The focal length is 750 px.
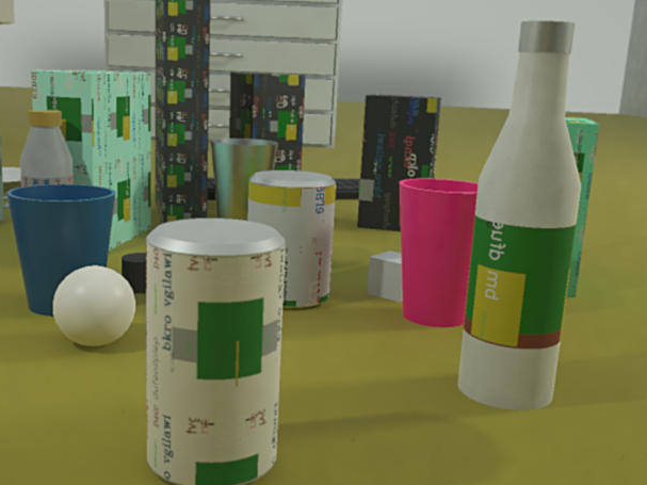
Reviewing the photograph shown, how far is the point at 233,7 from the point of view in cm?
189.7

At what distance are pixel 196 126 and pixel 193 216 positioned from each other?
112 millimetres

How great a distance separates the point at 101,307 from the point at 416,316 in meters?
0.254

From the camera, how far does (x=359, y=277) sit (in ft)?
2.455

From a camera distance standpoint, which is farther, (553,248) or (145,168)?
(145,168)

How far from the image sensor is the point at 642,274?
0.823 meters

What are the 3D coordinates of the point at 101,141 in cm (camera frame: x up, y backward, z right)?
(10.3, -75.8, -22.6)

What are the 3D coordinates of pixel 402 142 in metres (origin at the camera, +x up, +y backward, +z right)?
(0.126, -0.952, 0.099)

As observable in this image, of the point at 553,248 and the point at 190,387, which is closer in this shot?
the point at 190,387

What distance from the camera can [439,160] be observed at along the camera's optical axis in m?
1.827

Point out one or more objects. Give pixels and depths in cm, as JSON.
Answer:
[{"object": "bottle", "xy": [523, 235], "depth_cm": 44.4}, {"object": "box", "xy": [394, 154], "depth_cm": 95.7}, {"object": "cup", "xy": [436, 248], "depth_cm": 59.2}]

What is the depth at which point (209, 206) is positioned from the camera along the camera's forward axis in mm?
1085

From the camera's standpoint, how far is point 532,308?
1.487 ft

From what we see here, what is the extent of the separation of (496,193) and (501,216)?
0.047 feet

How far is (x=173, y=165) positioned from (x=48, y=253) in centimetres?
36.3

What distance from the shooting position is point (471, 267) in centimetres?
47.6

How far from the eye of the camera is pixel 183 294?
33.1cm
